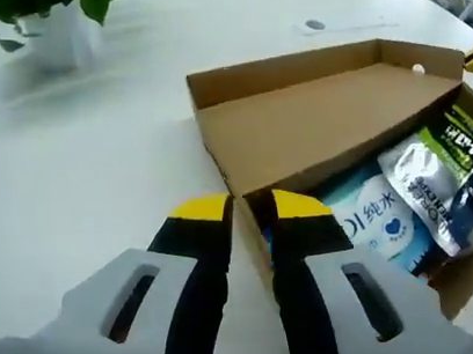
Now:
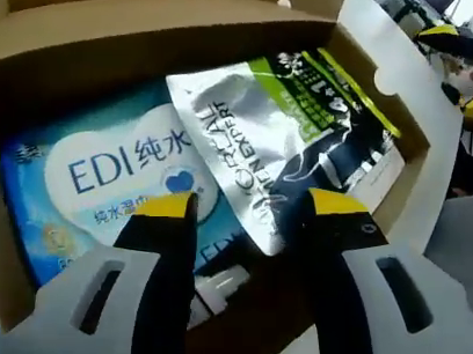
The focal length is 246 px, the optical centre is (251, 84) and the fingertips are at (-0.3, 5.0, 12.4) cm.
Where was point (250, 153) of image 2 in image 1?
[433, 197]
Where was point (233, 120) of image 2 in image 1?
[420, 178]
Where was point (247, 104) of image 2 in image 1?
[425, 165]
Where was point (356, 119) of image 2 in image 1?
out of view
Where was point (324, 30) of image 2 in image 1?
[455, 91]
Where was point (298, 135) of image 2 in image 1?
[456, 179]
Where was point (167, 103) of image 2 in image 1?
[375, 175]
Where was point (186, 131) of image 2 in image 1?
[393, 192]
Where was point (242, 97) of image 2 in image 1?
[421, 161]
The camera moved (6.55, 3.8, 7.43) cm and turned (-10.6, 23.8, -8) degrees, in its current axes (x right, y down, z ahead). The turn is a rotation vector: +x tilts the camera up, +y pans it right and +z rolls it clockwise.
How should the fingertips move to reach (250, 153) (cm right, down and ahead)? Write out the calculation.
Match in image 1: (433, 197)
Lens distortion: too large to triangulate
Depth ≈ 13.4 cm
Right of the camera = (x - centre x) × depth / focal length = (250 - 251) × 13.4 / 246 = -0.1 cm
Down from the camera = (y - centre y) × depth / focal length = (153 - 84) × 13.4 / 246 = 3.8 cm
From the fingertips = (right, down, depth) - fingertips = (-0.1, 3.8, 13.4) - (-0.3, 5.0, 12.4) = (0.2, -1.2, 1.0) cm
Between the fingers? maybe
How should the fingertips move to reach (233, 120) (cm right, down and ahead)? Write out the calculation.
Match in image 1: (420, 178)
Lens distortion: too large to triangulate
Depth ≈ 14.4 cm
Right of the camera = (x - centre x) × depth / focal length = (233 - 251) × 14.4 / 246 = -1.1 cm
Down from the camera = (y - centre y) × depth / focal length = (120 - 84) × 14.4 / 246 = 2.1 cm
From the fingertips = (right, down, depth) - fingertips = (-1.1, 2.1, 14.4) - (-0.3, 5.0, 12.4) = (-0.8, -2.9, 2.0) cm
Between the fingers? no
